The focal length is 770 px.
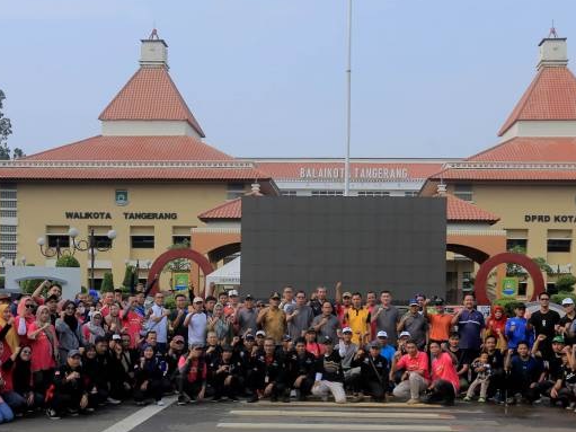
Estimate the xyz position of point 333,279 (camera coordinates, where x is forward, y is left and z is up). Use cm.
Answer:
(1871, -111, -155)

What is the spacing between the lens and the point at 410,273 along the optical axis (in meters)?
18.4

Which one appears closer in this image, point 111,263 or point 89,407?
point 89,407

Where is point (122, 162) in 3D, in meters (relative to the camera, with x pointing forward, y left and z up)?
(43.80, 9.29, 2.97)

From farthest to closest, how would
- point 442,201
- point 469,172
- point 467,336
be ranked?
point 469,172 → point 442,201 → point 467,336

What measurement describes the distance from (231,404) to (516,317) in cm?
482

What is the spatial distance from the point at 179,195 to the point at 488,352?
109 feet

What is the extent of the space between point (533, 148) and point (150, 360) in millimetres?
37466

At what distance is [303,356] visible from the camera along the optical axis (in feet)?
38.5

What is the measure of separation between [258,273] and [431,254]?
166 inches

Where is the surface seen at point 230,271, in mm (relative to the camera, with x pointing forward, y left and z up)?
(25407, 1887, -1824)

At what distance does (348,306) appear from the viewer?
1332 centimetres

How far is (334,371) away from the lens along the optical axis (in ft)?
38.5

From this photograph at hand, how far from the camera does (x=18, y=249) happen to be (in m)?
44.2

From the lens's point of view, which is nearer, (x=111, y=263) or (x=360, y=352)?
(x=360, y=352)

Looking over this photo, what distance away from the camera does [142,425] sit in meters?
9.48

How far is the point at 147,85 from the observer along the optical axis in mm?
49882

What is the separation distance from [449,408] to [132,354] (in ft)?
15.6

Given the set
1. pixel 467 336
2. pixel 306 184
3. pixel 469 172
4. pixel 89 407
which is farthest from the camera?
pixel 306 184

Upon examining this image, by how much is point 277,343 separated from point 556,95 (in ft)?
128

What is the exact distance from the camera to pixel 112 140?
157ft

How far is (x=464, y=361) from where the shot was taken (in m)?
12.5
